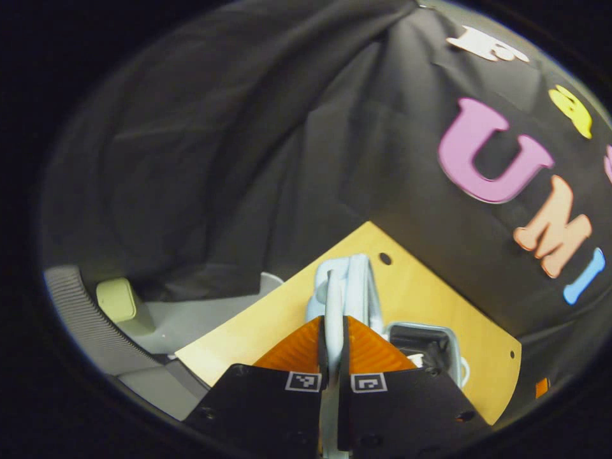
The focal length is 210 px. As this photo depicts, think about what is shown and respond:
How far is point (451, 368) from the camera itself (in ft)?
0.884

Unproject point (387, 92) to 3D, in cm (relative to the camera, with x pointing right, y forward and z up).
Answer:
(22.8, 46.3, 49.1)

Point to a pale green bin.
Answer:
(115,299)

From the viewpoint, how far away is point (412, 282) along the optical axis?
0.566 m

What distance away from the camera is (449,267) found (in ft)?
1.928

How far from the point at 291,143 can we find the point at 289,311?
62.4cm

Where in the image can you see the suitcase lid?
(361, 280)

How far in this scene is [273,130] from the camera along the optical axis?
0.590 meters

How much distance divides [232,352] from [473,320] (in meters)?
0.778

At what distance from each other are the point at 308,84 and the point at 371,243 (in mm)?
649

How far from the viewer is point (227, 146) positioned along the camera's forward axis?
0.530 meters

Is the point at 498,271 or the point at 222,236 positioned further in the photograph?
the point at 222,236

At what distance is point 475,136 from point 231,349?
2.594ft

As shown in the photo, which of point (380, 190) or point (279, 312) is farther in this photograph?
point (380, 190)

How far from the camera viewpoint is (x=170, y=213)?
55.7 cm

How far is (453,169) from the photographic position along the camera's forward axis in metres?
0.453

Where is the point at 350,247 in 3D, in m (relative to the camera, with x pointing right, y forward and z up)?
(0.136, 0.609, -0.061)

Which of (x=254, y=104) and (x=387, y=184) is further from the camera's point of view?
(x=387, y=184)

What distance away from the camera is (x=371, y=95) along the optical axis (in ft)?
1.649
